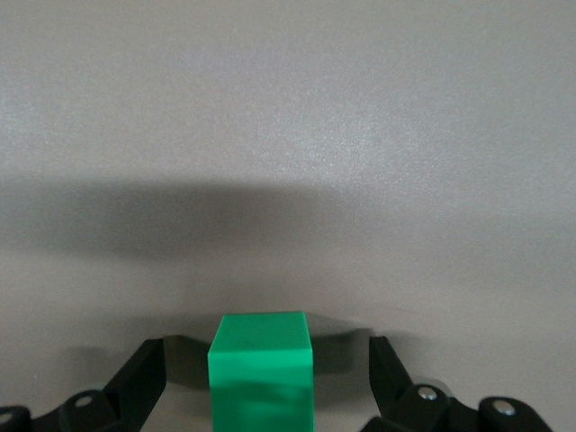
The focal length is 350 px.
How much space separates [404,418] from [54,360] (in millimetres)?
137

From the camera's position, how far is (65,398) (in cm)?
14.4

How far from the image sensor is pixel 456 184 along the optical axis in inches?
5.48

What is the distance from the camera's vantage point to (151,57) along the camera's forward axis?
130 millimetres

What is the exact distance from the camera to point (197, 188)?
0.447ft

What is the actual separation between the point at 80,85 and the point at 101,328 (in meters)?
0.095

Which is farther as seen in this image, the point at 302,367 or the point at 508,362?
the point at 508,362

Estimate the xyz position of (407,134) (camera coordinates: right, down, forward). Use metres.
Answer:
(0.046, -0.033, 0.136)

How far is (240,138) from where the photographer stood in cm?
13.4

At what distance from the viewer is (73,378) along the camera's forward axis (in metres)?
0.143

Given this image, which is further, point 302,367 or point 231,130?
point 231,130

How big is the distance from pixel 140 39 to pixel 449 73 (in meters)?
0.118

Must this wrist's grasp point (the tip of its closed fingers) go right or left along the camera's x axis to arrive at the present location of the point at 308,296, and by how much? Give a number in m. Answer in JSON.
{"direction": "right", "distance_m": 0.018}

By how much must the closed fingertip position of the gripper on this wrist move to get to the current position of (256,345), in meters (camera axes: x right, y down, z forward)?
(0.000, -0.017, -0.048)

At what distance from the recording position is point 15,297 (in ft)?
0.454

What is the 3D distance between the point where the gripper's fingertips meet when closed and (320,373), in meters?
0.030

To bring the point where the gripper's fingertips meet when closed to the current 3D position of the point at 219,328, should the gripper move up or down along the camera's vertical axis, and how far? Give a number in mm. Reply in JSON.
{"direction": "up", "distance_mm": 18}

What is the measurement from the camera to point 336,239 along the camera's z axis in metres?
0.140

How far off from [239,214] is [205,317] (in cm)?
4.5

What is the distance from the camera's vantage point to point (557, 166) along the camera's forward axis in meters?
0.140

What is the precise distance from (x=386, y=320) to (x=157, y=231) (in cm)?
10.0

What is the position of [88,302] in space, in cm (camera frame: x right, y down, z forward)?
(-8.1, 3.5, 14.0)

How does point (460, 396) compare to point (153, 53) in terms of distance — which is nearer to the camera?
point (153, 53)

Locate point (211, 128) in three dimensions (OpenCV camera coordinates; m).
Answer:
(-0.030, -0.034, 0.134)

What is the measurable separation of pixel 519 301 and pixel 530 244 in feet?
0.080
